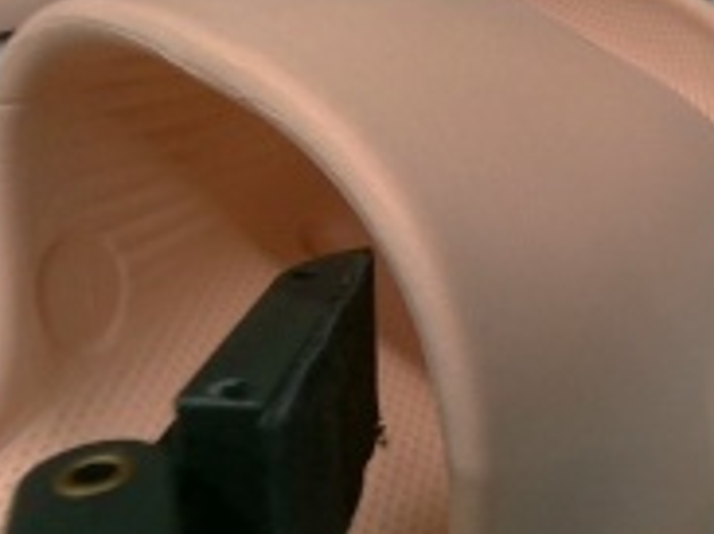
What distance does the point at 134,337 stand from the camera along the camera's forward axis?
0.14m

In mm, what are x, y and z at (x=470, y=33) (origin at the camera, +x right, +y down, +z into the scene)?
(15, -31, 111)

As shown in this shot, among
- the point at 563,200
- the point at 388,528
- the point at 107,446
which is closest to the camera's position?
the point at 107,446

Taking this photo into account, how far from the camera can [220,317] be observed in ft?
0.50

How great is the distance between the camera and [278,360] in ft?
0.24

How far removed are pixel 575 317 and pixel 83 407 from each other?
0.08 meters

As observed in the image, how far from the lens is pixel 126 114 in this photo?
13.0cm

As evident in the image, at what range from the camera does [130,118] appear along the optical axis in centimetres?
13.1

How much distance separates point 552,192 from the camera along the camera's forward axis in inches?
3.69

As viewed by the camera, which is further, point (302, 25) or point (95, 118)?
point (95, 118)

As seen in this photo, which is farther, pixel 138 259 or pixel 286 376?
pixel 138 259

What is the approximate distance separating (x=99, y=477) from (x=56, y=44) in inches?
2.47

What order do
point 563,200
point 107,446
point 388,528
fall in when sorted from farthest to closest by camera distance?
point 388,528 > point 563,200 > point 107,446

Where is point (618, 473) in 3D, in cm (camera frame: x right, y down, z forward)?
(2.9, 2.3, 9.2)

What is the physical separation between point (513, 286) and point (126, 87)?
0.227 feet

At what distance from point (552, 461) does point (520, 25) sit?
54mm

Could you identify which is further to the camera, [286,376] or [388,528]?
[388,528]

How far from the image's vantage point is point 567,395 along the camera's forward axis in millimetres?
86

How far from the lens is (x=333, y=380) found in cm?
8.1

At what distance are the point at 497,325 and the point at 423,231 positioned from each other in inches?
0.46

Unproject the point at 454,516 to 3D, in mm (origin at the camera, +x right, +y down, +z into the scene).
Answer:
(9, 22, 74)

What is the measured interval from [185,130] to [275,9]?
40 millimetres

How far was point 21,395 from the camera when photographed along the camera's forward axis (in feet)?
0.44
